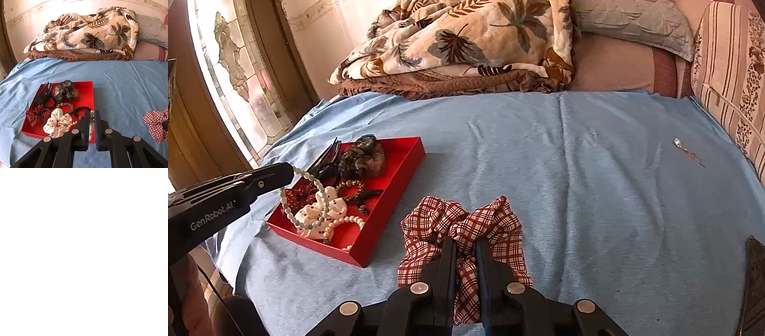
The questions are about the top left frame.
I need to know if point (x=101, y=158) is closer than 8 centimetres to the camera. Yes or no?
no

Pick the nearer of the blue bedsheet at (x=122, y=82) and point (x=81, y=70). Answer in a sentence.
It looks like the blue bedsheet at (x=122, y=82) is nearer.

Is it the case that point (x=47, y=92) lies farther from the camera than point (x=117, y=132)? Yes or no?
yes

Give me the direct distance from the blue bedsheet at (x=122, y=82) to point (x=109, y=42). Tell me briefly.
Roughly 27.0 centimetres.

